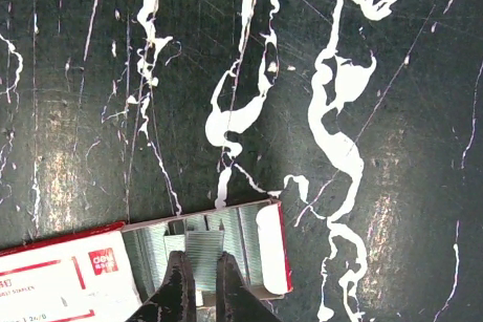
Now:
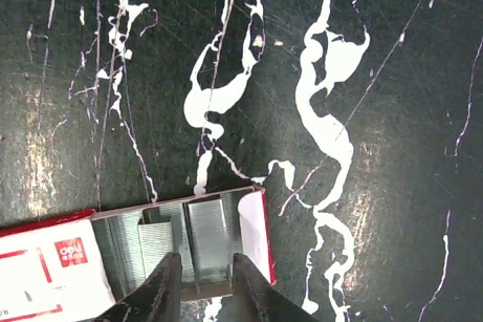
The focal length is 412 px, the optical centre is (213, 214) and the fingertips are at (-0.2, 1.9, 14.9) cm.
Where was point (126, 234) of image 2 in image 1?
[153, 244]
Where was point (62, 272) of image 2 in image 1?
[95, 279]
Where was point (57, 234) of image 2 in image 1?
[90, 244]
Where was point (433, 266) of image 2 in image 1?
[444, 274]
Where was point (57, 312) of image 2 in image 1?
[89, 316]
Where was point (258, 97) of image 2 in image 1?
[273, 117]
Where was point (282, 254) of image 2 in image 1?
[299, 263]
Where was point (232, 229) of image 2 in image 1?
[250, 239]
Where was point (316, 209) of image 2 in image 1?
[330, 220]
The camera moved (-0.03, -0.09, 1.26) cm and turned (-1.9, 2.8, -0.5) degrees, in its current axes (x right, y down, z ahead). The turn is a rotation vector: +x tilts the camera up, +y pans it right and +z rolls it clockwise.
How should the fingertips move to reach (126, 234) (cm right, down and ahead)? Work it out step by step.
Same point in image 1: (153, 244)
Lens distortion: small
With the camera's turn undone = (153, 244) rotated by (1.9, -2.8, 0.5) degrees = (132, 230)
Disparity in x = 132 − 126 = 6 px, too small to triangulate
Estimated depth ≈ 15.0 cm
Right of the camera = (x − centre x) × depth / focal length = (126 − 213) × 15.0 / 412 = -3.2 cm
Down from the camera = (y − centre y) × depth / focal length = (234 − 214) × 15.0 / 412 = 0.7 cm
From the fingertips = (right, down, depth) − fingertips = (-3.2, 0.7, 15.0) − (-0.2, 1.9, 14.9) = (-3.0, -1.2, 0.1) cm
Is that point where the fingertips would close? maybe
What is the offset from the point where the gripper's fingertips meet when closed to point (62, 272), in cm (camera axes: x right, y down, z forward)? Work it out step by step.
Same point in image 1: (95, 279)
Lens distortion: small
With the camera's turn undone = (95, 279) rotated by (1.9, -2.8, 0.5) degrees = (73, 265)
Disparity in x = 73 − 62 = 11 px
Pixels from centre = 73 − 213 = -140 px
Depth = (focal length × move right − pixels from centre × move ahead) / disparity = (412 × (-0.03) − (-140) × 1.26) / 11 = (-12.36 − (-176.4)) / 11 = 164.04 / 11 = 14.9 cm
Right of the camera = (x − centre x) × depth / focal length = (62 − 213) × 14.9 / 412 = -5.5 cm
Down from the camera = (y − centre y) × depth / focal length = (272 − 214) × 14.9 / 412 = 2.1 cm
From the fingertips = (right, down, depth) − fingertips = (-5.5, 2.1, 14.9) − (-0.2, 1.9, 14.9) = (-5.3, 0.2, 0.0) cm
Is that point where the fingertips would close? no
